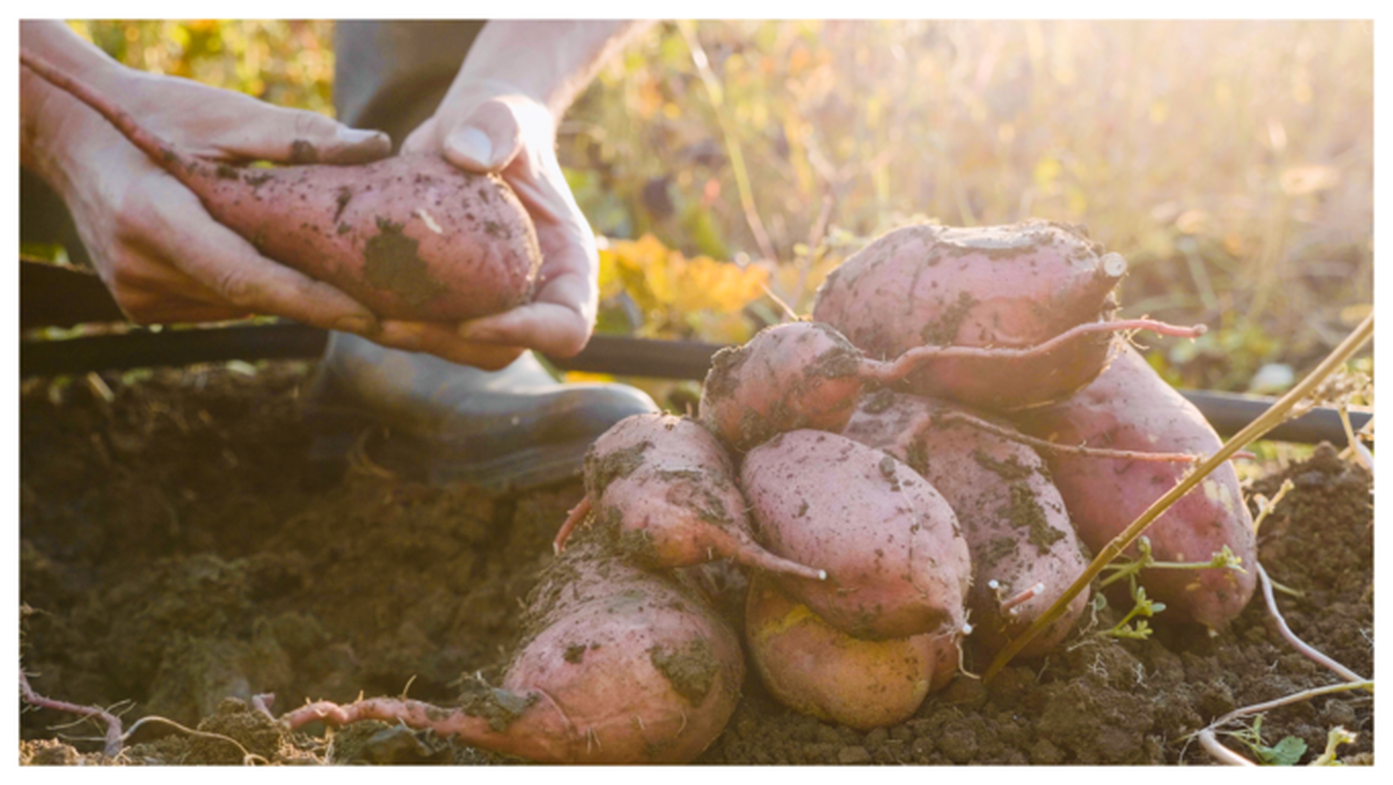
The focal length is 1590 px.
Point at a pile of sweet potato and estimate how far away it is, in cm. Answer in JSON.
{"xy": [859, 509], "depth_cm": 63.3}
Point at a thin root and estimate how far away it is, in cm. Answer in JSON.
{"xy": [1012, 353], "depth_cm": 66.8}
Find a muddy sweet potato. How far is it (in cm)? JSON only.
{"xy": [361, 222], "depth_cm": 78.4}
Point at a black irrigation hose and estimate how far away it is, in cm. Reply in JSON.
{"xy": [593, 355], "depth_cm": 107.9}
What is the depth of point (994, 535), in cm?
68.3
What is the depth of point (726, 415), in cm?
68.8
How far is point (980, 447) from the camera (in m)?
0.707
